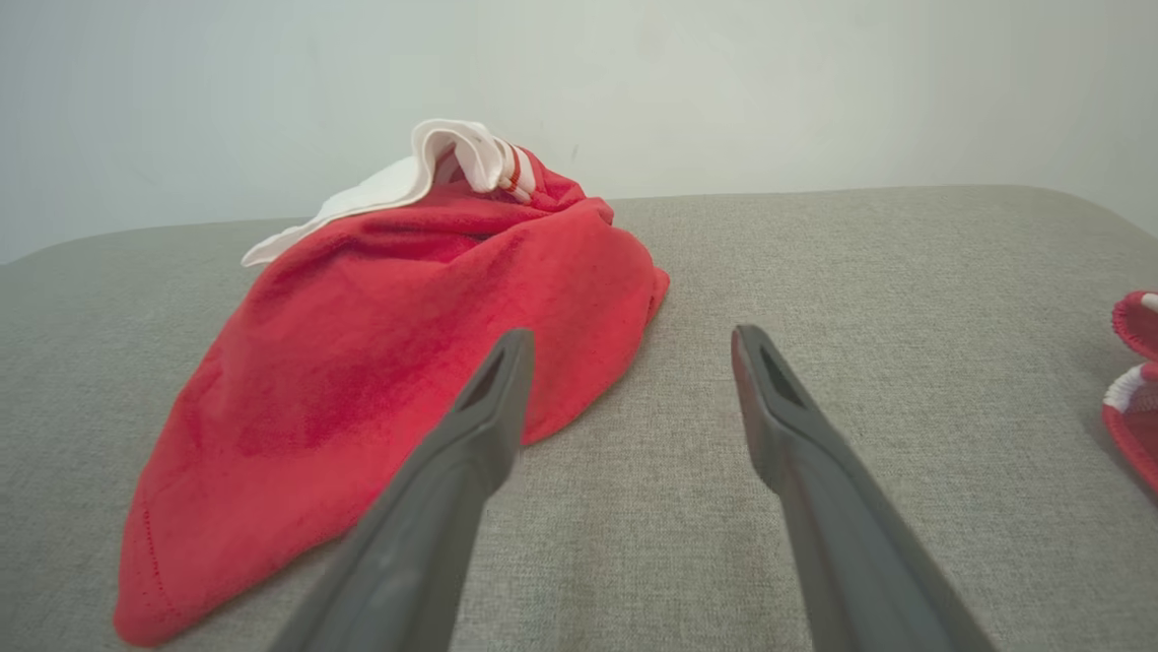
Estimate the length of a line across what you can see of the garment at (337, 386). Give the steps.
Real size ≈ 21.9 cm
Edges: (129, 513), (611, 221)
Apparent size = sqrt((611 - 129)^2 + (513 - 221)^2) = 564 px
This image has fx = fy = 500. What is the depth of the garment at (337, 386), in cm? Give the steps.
Depth = focal length * real size / apparent size = 500 * 21.9 / 564 = 19.4 cm
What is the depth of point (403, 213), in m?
0.191
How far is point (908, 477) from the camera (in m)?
0.183
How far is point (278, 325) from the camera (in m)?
0.178
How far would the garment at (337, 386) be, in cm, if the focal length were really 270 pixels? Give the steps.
Depth = focal length * real size / apparent size = 270 * 21.9 / 564 = 10.5 cm
